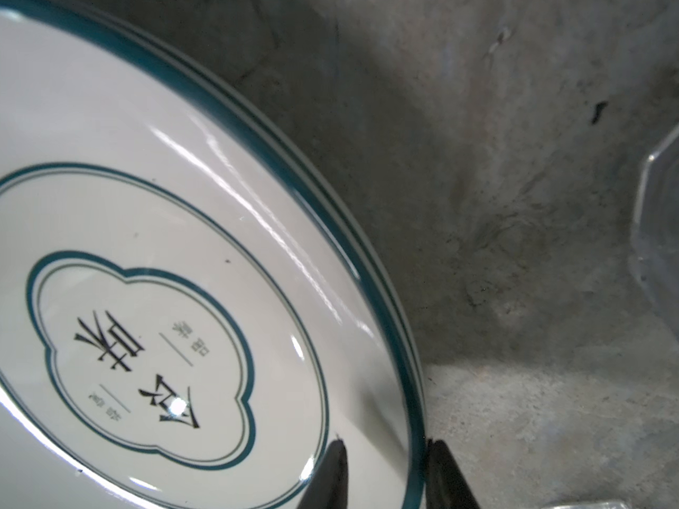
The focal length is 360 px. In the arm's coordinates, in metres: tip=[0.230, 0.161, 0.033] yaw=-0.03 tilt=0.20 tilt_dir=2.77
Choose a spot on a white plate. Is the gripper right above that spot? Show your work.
White plate: pixel (136, 321)
Spot straight below the gripper: (385, 440)
Gap right in the picture ≈ -0.081 m
Gap up in the picture ≈ 0.023 m
Picture right, in the arm's axes = (cos(yaw), sin(yaw)) = (cos(-0.03), sin(-0.03)) = (1.000, -0.030)
Picture up, in the arm's axes = (-sin(yaw), cos(yaw)) = (0.030, 1.000)
Move = gap right · picture right + gap up · picture up = -0.081 · (1.000, -0.030) + 0.023 · (0.030, 1.000) = (-0.080, 0.025) m
Goal = tip + move = (0.230, 0.161) + (-0.080, 0.025) = (0.150, 0.186) m
Length of the move = √((-0.080)² + 0.025²) = 0.084 m
Lined up (within 0.02 m)? 0.084 ≥ 0.02, so no
